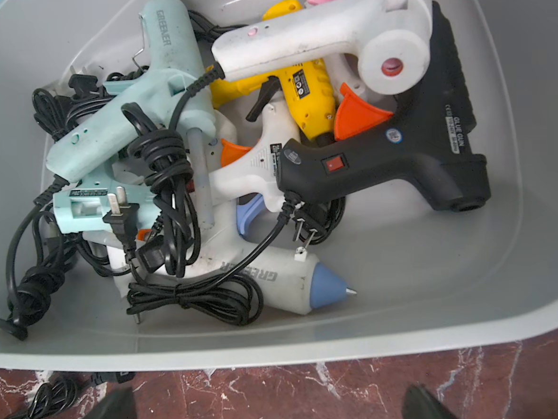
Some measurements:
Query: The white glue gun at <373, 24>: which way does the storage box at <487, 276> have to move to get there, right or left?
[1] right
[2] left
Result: 2
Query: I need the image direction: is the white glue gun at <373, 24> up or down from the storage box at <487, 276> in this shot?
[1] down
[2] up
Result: 2
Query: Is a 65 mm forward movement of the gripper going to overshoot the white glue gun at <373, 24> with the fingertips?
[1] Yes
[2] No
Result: 2
